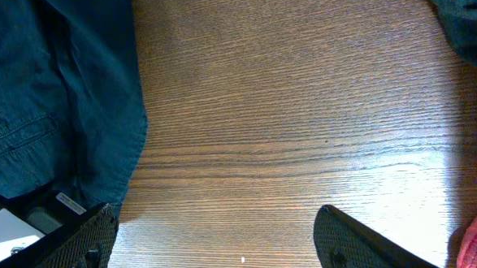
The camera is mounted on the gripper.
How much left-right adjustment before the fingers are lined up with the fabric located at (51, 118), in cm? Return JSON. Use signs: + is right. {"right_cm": -15.1}
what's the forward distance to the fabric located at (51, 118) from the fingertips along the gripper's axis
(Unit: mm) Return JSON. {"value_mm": 148}
